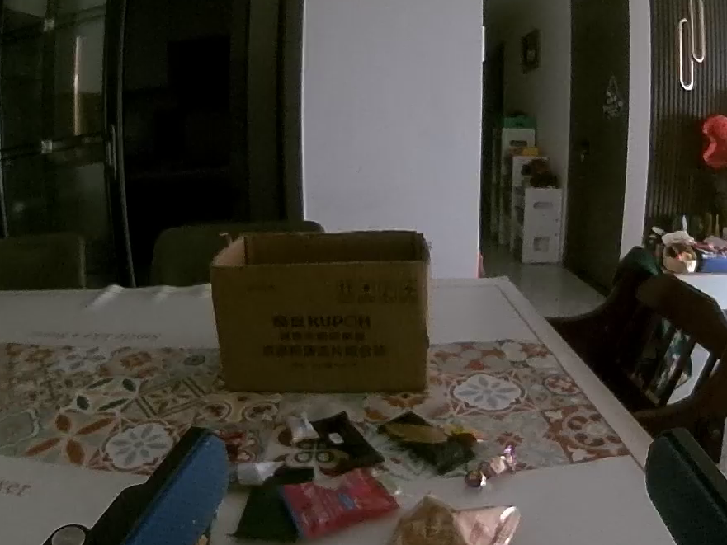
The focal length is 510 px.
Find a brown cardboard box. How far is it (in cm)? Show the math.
Pixel: (313, 312)
Endpoints: (214, 311), (427, 311)
Apparent span = 427 - 214 = 213 px
Physical span ≈ 22.4 cm
Distance from the camera = focal length × physical span / apparent span = 510 × 22.4 / 213 = 53.6 cm
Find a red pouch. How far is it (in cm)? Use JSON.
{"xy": [354, 498], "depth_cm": 35.0}
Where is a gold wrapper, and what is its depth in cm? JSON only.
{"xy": [436, 528], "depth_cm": 30.8}
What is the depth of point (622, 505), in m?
0.364
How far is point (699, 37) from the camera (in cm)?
226.2
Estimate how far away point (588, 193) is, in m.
3.359
